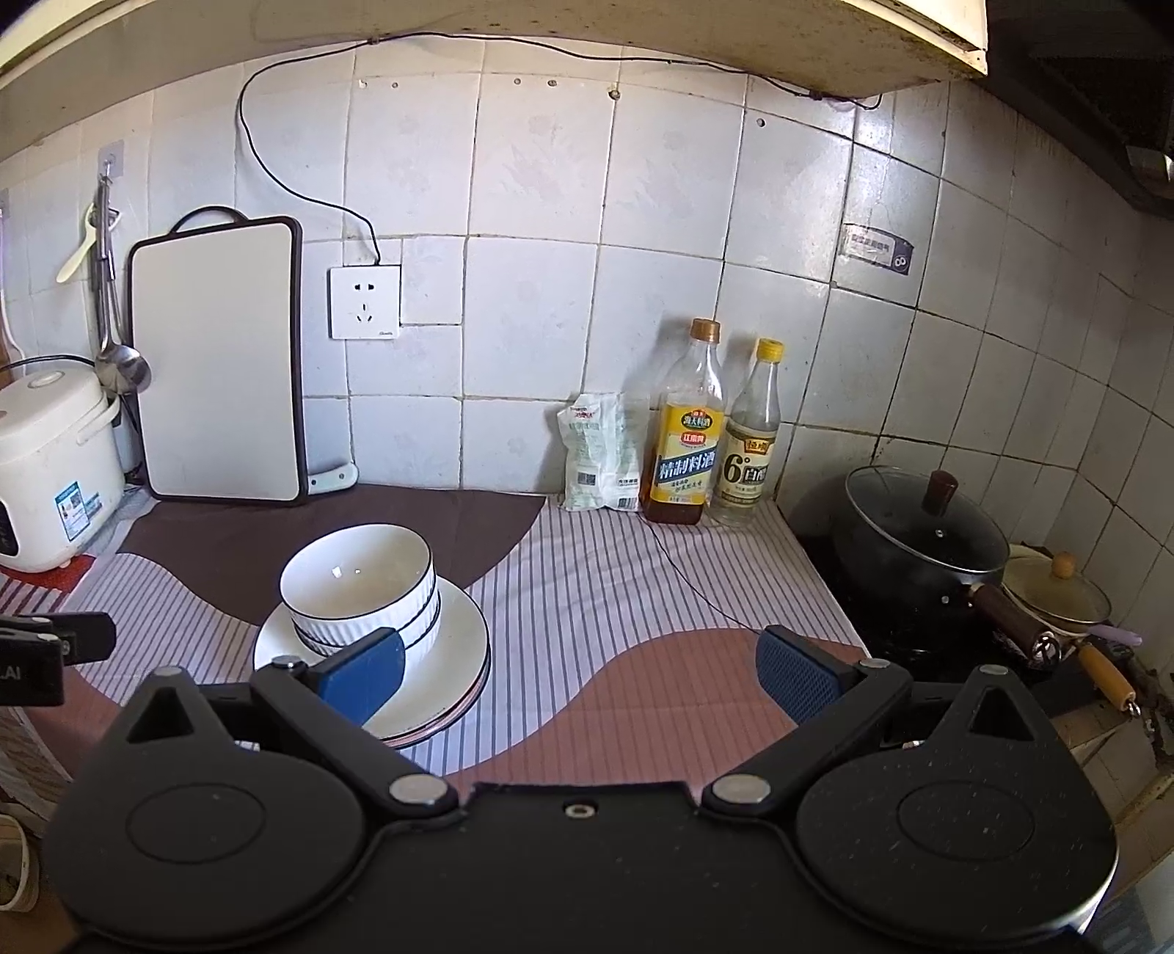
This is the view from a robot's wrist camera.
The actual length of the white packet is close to 6 inches.
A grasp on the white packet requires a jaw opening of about 4 inches.
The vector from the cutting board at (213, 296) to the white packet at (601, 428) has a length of 21 inches.
